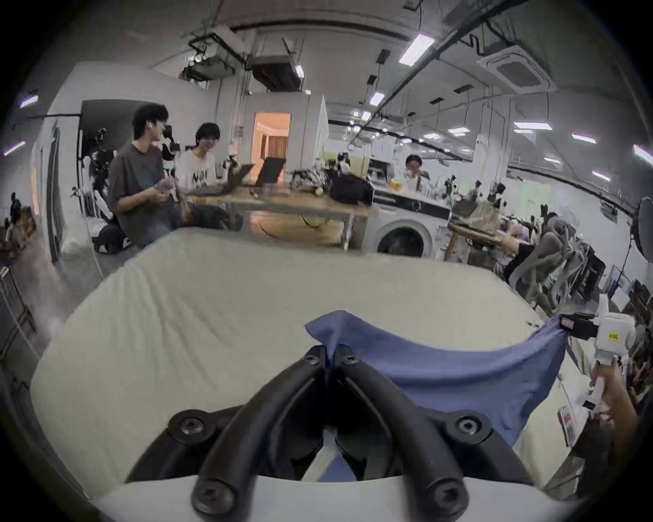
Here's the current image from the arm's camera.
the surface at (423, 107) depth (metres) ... 5.470
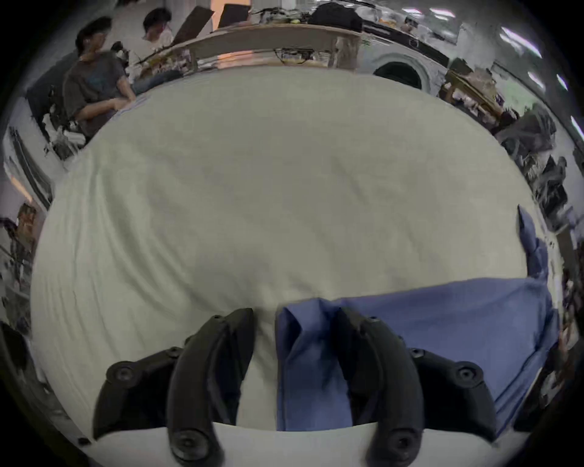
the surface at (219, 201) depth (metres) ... 0.135
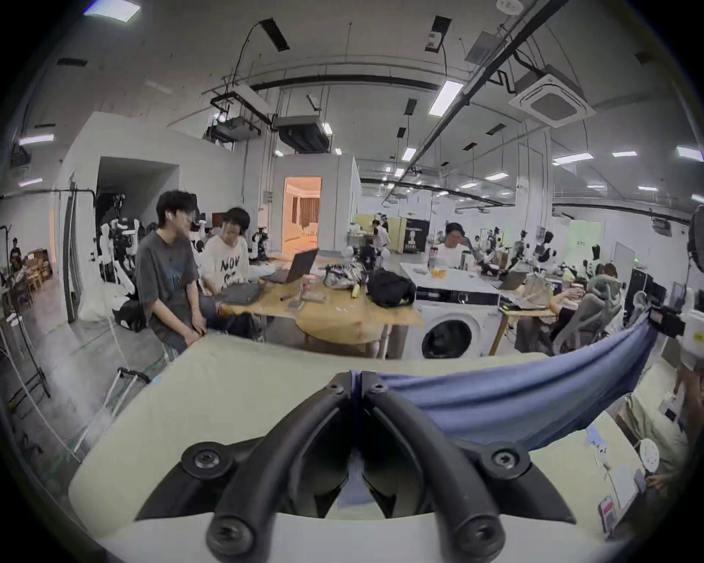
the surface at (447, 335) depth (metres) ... 1.234
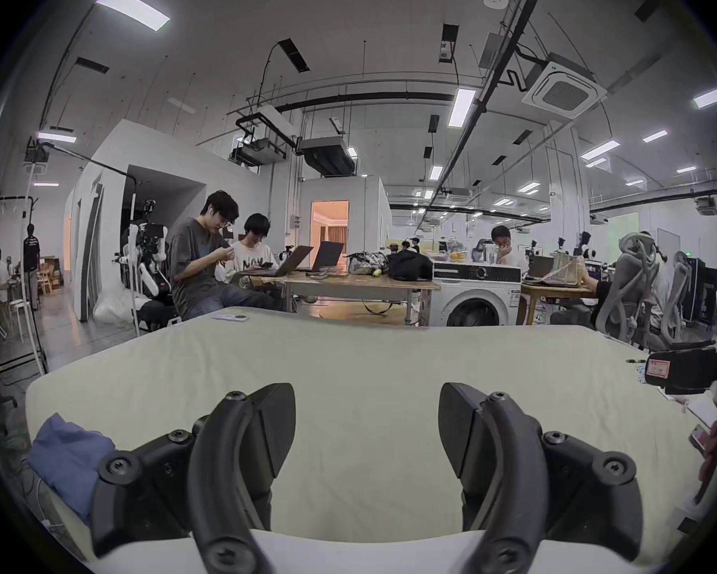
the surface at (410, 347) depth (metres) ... 0.720
